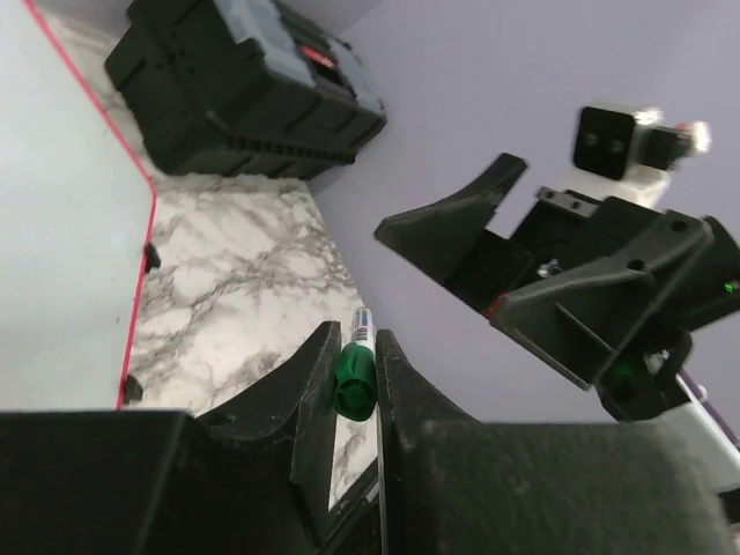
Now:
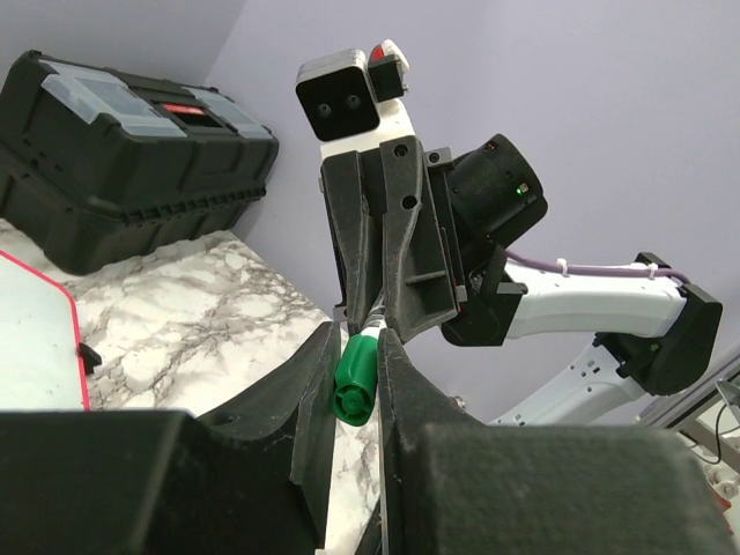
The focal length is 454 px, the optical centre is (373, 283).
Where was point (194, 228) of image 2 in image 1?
[278, 169]
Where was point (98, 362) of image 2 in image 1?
[157, 265]
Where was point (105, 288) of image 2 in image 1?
[183, 195]
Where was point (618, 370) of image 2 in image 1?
hidden
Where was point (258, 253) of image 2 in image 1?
[322, 214]
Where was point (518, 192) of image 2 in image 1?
moved
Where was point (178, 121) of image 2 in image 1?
[311, 69]
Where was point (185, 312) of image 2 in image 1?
[242, 246]
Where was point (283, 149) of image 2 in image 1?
[387, 128]
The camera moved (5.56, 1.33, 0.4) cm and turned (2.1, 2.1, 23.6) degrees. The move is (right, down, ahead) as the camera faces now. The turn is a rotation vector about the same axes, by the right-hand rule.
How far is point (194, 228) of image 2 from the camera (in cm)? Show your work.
Match in image 1: (278, 169)
Lens distortion: small
Corrected for the turn = (278, 169) rotated by (-2.1, -2.1, -23.6) degrees = (227, 236)
Disparity in x = 227 - 194 = 33 px
Pixels from centre = 227 - 373 = -146 px
Depth = (focal length * move right - pixels from centre * move ahead) / disparity = (454 * 5.56 - (-146) * 0.4) / 33 = (2524.24 - (-58.4)) / 33 = 2582.64 / 33 = 78.3 cm
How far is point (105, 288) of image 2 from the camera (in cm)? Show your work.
Match in image 1: (183, 195)
Lens distortion: small
Corrected for the turn = (183, 195) rotated by (-2.1, -2.1, -23.6) degrees = (148, 298)
Disparity in x = 148 - 105 = 43 px
Pixels from centre = 148 - 373 = -225 px
Depth = (focal length * move right - pixels from centre * move ahead) / disparity = (454 * 5.56 - (-225) * 0.4) / 43 = (2524.24 - (-90)) / 43 = 2614.24 / 43 = 60.8 cm
